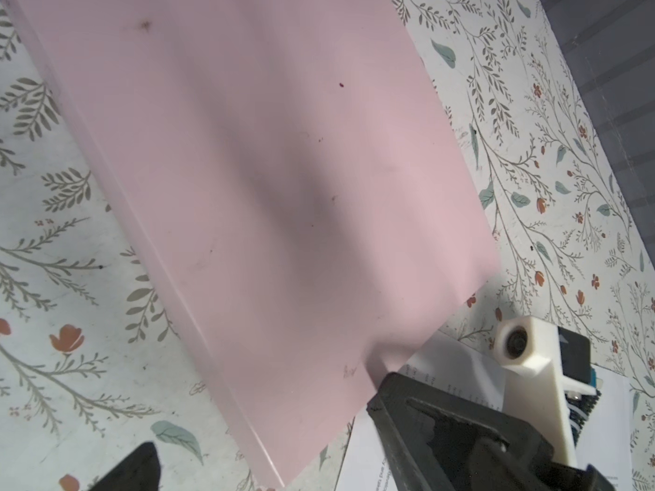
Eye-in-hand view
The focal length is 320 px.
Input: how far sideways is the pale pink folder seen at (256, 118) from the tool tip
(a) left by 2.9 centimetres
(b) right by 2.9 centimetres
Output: (a)
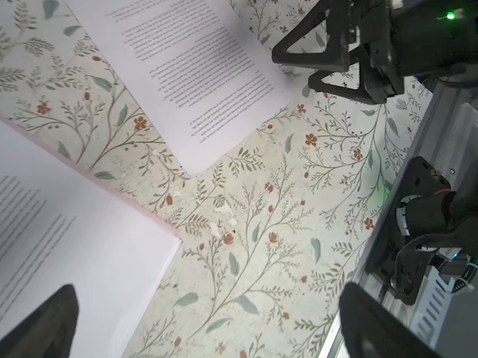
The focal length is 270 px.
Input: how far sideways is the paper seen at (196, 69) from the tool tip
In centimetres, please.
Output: Left by 1.2 centimetres.
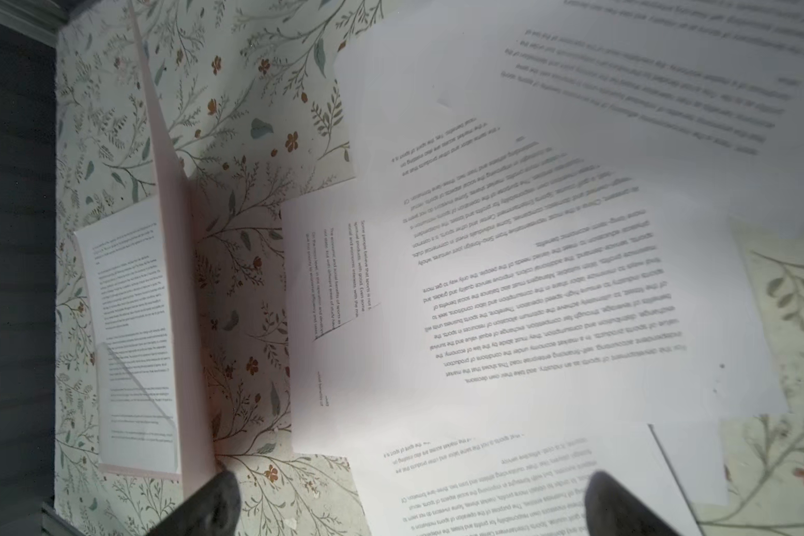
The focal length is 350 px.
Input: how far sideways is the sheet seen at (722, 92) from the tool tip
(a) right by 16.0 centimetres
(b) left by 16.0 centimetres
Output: (a)
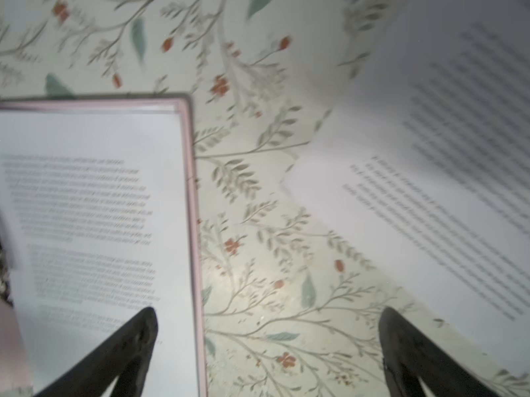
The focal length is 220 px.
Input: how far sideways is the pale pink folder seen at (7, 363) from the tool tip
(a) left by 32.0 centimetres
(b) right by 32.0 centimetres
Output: (a)
